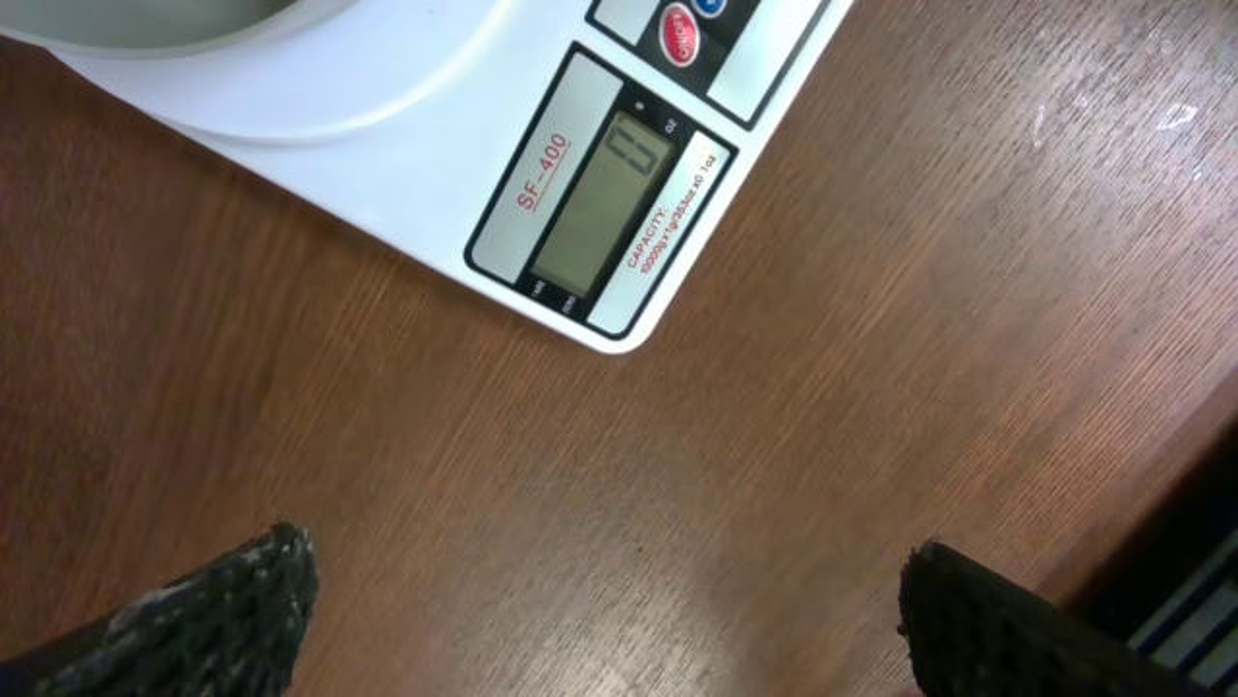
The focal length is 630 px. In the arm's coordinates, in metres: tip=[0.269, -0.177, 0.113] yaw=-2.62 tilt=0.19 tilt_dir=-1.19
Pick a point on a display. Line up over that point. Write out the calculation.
Display: pixel (629, 157)
Going straight down, the gripper lands at: (607, 353)
Offset right in the picture ≈ 0.006 m
Offset up in the picture ≈ 0.063 m
Picture right, in the arm's axes = (cos(yaw), sin(yaw)) = (cos(-2.62), sin(-2.62)) = (-0.867, -0.498)
Picture up, in the arm's axes = (-sin(yaw), cos(yaw)) = (0.498, -0.867)
Move = offset right × picture right + offset up × picture up = 0.006 × (-0.867, -0.498) + 0.063 × (0.498, -0.867) = (0.026, -0.058) m
Goal = tip + move = (0.269, -0.177) + (0.026, -0.058) = (0.295, -0.235) m
Distance to move = √(0.026² + (-0.058)²) = 0.064 m
Lined up already (within 0.02 m)? 0.064 ≥ 0.02, so no
